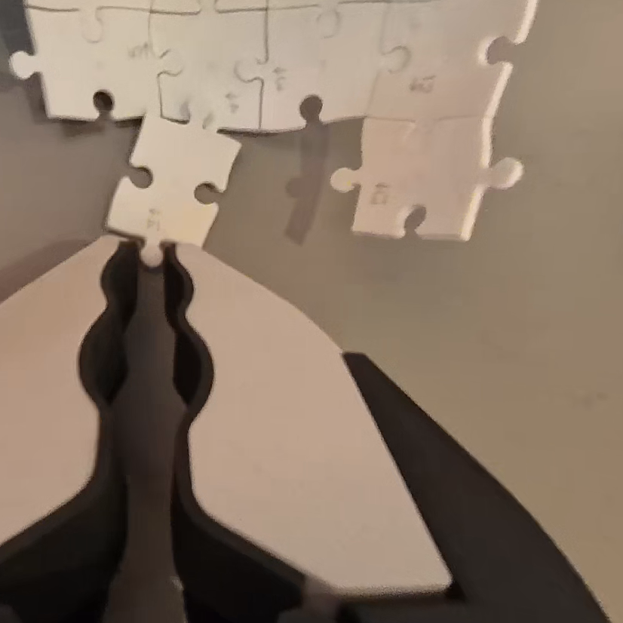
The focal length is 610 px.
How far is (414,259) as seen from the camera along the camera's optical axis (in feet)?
0.56

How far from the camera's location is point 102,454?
7.3cm

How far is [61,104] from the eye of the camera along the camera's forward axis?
130 millimetres

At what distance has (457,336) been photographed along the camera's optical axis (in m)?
0.17

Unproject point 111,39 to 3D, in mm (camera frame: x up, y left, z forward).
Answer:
(62, 46, 130)

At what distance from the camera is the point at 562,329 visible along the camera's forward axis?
0.18 m

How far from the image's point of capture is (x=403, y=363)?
16.5cm

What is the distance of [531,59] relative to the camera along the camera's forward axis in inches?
7.48

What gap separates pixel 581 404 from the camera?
183mm

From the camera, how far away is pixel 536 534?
7.8 centimetres
